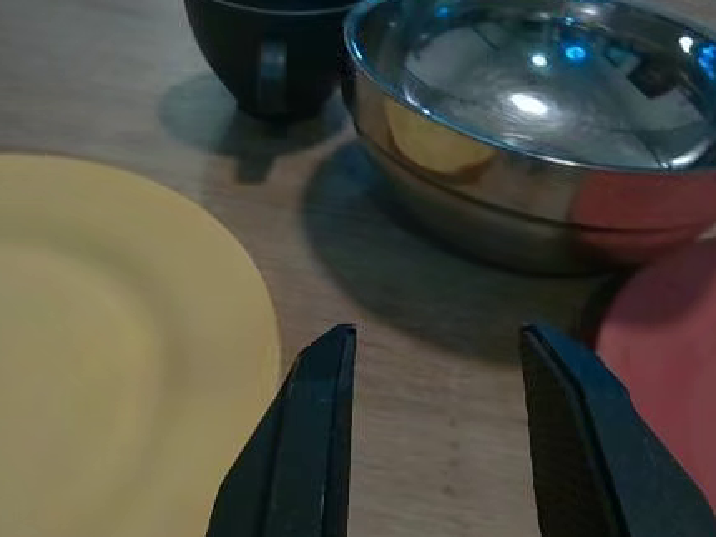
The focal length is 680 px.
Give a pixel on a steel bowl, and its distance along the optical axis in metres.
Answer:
[565, 100], 0.312 metres

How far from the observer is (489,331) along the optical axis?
0.229m

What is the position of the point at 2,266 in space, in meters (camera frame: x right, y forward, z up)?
(-0.121, 0.231, 0.001)

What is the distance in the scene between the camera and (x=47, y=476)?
0.567 feet

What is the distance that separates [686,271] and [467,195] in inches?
3.40

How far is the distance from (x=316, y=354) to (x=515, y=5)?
0.274 metres

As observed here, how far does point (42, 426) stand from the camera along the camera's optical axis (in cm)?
18.4

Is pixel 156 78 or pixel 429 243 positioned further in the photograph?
pixel 156 78

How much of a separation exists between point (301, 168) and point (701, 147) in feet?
0.558

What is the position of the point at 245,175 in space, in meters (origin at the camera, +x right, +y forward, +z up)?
(-0.049, 0.293, 0.040)

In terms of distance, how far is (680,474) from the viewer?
0.073 metres

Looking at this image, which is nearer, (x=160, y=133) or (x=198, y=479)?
(x=198, y=479)

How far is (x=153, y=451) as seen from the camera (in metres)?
0.181

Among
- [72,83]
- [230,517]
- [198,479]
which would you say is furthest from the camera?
[72,83]

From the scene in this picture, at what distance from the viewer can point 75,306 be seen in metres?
0.220

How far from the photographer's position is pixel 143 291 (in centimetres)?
22.6

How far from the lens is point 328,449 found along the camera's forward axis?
0.075 metres

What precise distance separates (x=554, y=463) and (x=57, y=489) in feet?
0.440
